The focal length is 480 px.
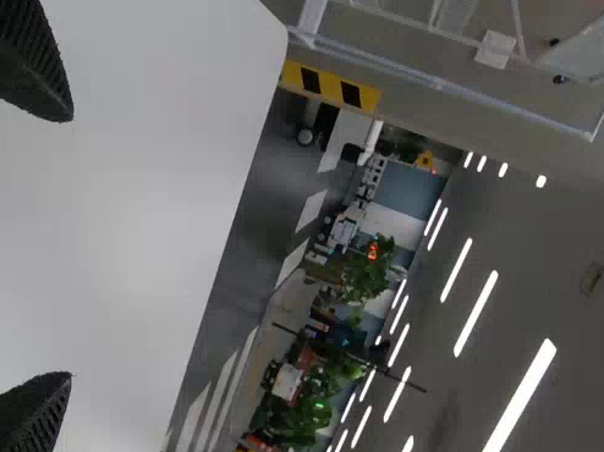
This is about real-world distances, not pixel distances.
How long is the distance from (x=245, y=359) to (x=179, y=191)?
265.53 inches

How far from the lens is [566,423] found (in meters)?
3.376

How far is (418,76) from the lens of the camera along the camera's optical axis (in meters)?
1.917

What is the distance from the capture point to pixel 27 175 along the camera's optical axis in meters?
0.246

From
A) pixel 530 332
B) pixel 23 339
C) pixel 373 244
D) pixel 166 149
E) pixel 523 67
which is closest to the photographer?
pixel 23 339

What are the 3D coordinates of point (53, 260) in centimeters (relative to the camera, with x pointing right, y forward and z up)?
(-16.0, 29.6, -2.2)

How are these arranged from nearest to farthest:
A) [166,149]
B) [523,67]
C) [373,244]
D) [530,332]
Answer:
[166,149], [523,67], [530,332], [373,244]

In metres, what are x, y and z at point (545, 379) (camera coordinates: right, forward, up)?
(1.945, 3.923, -1.232)

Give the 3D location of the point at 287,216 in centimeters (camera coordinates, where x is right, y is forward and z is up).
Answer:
(-18.2, 590.4, 10.8)

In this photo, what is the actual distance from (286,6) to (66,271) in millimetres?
2033

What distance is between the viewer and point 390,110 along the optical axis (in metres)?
2.084

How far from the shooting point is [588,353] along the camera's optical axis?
349.2 centimetres

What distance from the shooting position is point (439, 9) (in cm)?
152.2

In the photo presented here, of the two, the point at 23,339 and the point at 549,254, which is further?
the point at 549,254

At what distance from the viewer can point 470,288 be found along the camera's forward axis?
24.285 ft

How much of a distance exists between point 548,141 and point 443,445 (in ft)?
15.675

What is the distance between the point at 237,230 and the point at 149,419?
11.050 ft

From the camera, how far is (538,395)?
394.9 cm

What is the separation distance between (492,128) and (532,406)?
9.569 ft

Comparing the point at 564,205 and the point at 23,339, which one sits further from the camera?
the point at 564,205

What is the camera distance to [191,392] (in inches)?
178.03

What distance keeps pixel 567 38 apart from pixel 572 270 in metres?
3.531

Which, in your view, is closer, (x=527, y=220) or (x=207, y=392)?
(x=207, y=392)
